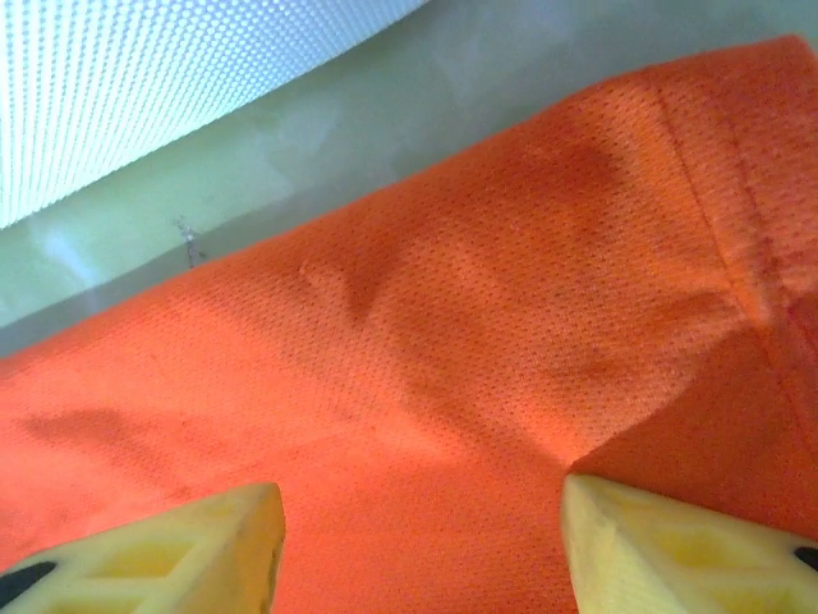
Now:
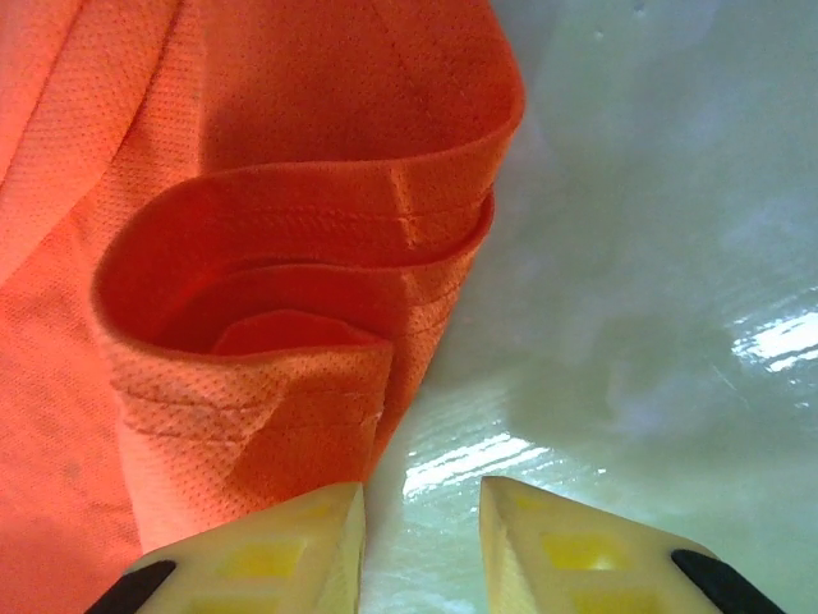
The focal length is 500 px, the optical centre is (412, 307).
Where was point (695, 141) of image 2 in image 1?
out of view
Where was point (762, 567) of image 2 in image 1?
out of view
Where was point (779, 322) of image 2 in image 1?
out of view
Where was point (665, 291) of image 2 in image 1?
out of view
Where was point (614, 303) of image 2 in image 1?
out of view
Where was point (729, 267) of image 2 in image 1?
out of view
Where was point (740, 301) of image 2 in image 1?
out of view
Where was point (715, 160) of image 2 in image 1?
out of view
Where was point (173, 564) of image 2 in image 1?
on the gripper
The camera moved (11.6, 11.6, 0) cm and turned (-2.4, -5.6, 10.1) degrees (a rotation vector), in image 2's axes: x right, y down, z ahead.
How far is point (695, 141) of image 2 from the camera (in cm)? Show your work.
Same point in image 1: out of view, so can't triangulate
Depth by eye ~ 7.9 cm
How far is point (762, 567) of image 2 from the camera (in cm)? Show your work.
Same point in image 1: out of view, so can't triangulate
Depth by eye ~ 9.7 cm
